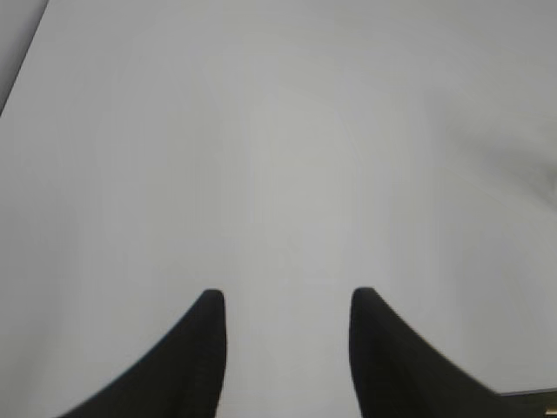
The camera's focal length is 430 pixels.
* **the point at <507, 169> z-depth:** 456 mm
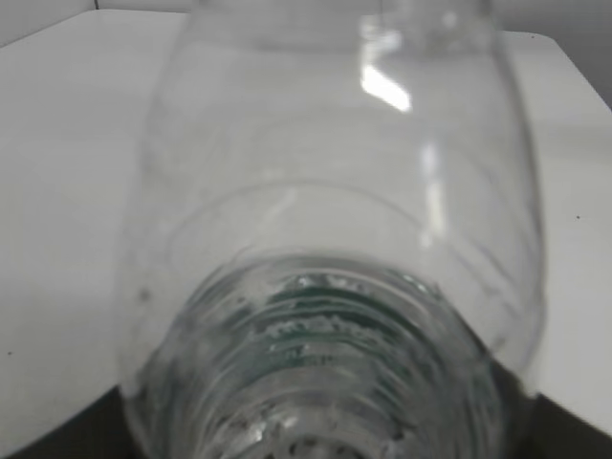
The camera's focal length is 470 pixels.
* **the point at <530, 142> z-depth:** 320 mm
